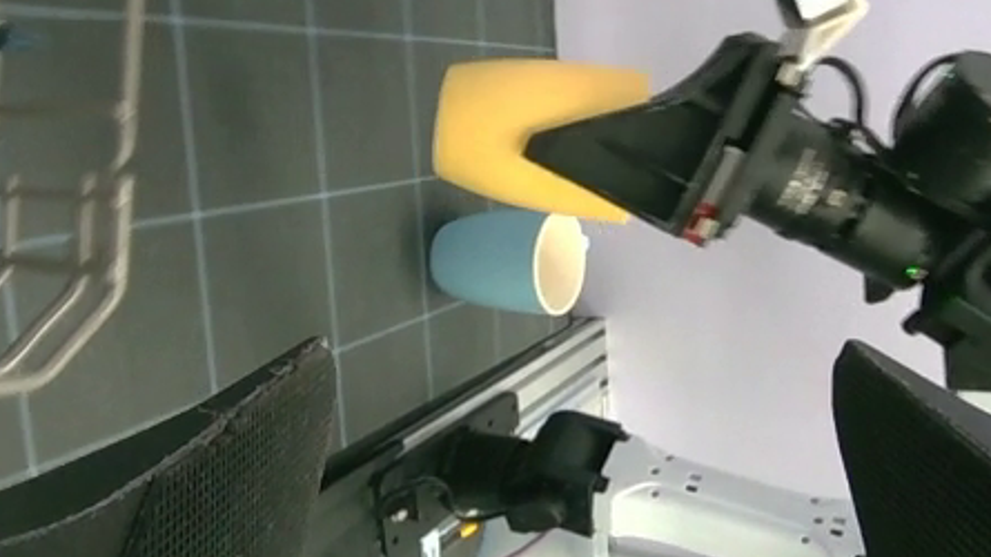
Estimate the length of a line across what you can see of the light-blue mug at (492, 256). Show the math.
Real size: about 12.4 cm
Edge pixels: (430, 249), (585, 268)
Apparent size = sqrt((585 - 430)^2 + (268 - 249)^2) = 156 px
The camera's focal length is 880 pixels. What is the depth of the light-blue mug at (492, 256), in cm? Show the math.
Depth = focal length * real size / apparent size = 880 * 12.4 / 156 = 69.9 cm
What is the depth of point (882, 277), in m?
0.438
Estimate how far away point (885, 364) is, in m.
0.123
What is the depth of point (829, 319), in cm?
88.5
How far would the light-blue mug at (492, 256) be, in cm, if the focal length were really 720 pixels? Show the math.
Depth = focal length * real size / apparent size = 720 * 12.4 / 156 = 57.2 cm
